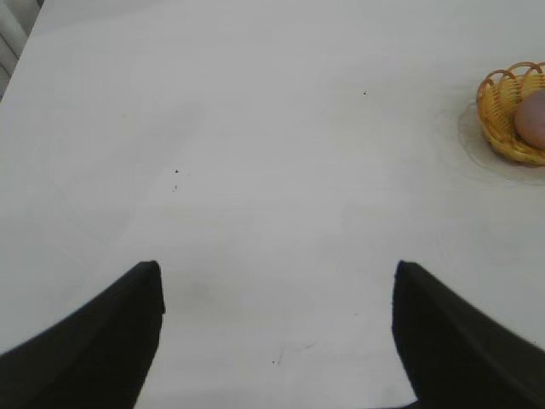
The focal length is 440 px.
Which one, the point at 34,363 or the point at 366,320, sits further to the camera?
the point at 366,320

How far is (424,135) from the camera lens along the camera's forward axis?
0.454m

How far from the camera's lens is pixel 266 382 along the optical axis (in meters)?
0.322

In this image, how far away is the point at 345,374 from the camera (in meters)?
0.324

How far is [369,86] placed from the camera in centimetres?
49.6

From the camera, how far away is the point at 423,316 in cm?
10.2

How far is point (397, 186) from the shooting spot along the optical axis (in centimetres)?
41.9

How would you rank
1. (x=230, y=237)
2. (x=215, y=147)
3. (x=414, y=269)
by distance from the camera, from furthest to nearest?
(x=215, y=147) > (x=230, y=237) > (x=414, y=269)

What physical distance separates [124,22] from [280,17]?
0.198 m

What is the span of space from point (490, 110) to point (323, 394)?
0.978ft

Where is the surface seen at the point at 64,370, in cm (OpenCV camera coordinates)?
(-3.4, 2.8, 7.1)

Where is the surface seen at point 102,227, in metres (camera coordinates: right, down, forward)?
(-0.156, 0.031, 0.393)

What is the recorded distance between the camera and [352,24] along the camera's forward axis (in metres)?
0.560

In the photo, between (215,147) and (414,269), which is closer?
(414,269)

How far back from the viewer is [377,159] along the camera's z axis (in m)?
0.437

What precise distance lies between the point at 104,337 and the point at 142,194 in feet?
1.121

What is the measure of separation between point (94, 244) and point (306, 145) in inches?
8.65

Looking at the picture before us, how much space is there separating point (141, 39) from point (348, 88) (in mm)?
261

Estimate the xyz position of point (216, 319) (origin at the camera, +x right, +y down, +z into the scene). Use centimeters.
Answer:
(-4.8, 10.0, 34.7)

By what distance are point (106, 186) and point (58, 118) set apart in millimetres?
112

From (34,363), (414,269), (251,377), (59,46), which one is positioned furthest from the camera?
(59,46)

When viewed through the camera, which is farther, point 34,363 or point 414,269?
point 414,269

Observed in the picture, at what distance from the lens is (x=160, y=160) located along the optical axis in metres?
0.437
